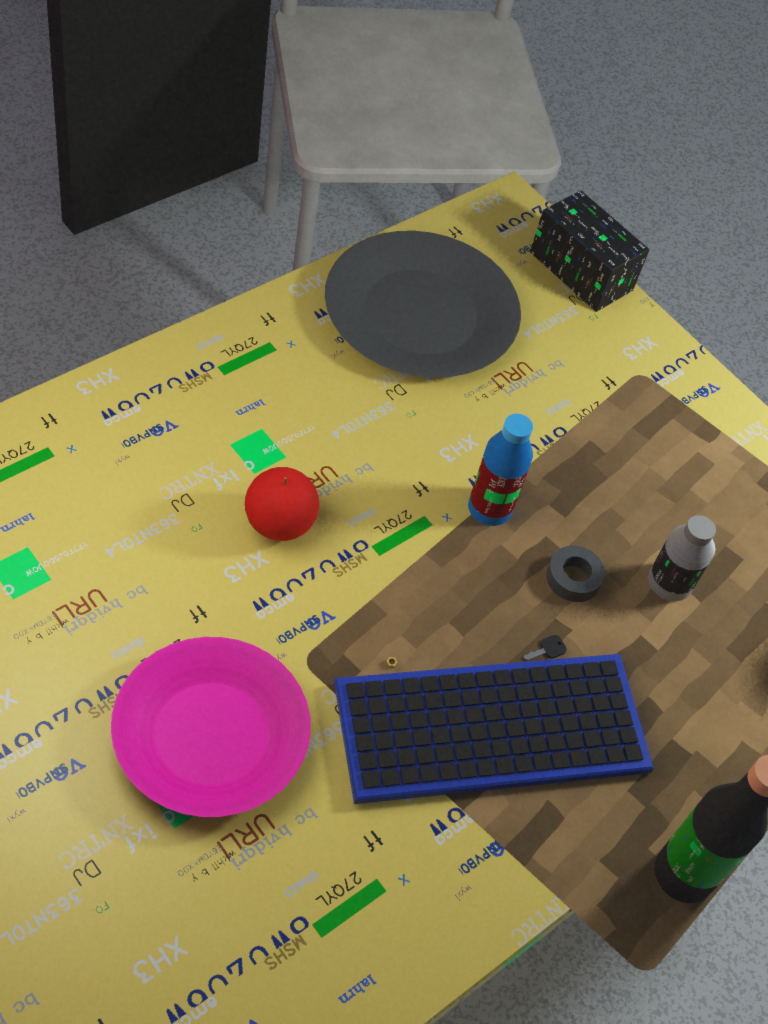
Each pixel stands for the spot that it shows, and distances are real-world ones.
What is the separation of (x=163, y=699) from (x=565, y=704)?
0.399 meters

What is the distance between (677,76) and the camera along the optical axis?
3192mm

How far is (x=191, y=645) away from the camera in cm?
137.2

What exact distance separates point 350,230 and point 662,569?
57.63 inches

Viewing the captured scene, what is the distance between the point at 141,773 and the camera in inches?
50.93

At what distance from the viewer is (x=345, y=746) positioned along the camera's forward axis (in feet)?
4.425

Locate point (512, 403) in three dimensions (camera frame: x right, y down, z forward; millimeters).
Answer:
(151, -128, 1639)

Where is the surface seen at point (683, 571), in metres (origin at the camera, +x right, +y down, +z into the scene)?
(0.315, 0.062, 1.462)

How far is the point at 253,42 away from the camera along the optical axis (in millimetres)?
2574

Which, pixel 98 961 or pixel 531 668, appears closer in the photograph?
pixel 98 961

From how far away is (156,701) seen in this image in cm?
134.9

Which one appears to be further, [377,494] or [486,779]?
[377,494]

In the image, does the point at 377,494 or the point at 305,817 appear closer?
the point at 305,817

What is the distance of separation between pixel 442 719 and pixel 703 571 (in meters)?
0.330

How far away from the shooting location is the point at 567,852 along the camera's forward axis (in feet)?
4.350

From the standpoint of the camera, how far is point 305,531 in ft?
4.781

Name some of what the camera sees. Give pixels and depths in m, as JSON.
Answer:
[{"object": "plate", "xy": [210, 726], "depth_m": 1.346}]

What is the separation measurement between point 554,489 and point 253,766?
48.3 centimetres
